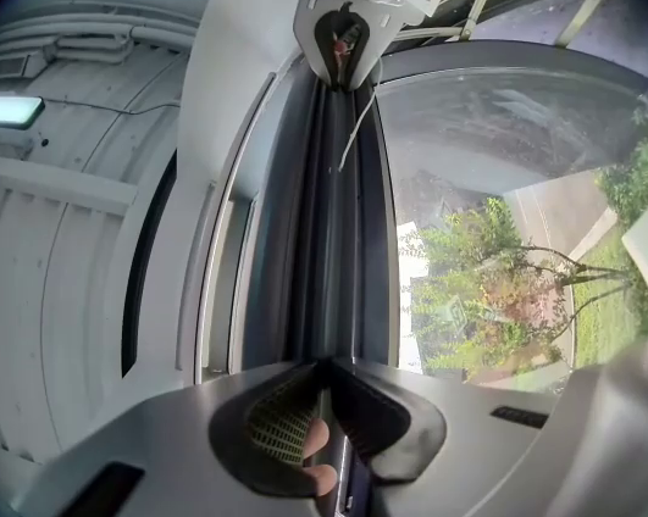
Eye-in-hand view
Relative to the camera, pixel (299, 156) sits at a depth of 5.8 in.
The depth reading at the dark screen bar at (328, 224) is 5.2 in.
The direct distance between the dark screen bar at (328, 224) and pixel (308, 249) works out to 0.9 in.
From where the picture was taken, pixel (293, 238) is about 5.1 in away.
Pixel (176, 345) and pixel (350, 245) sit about 29.1 in from each other.
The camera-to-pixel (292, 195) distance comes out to 5.4 in.
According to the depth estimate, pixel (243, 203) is 32.2 in from the camera.
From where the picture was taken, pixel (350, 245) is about 5.2 in away.
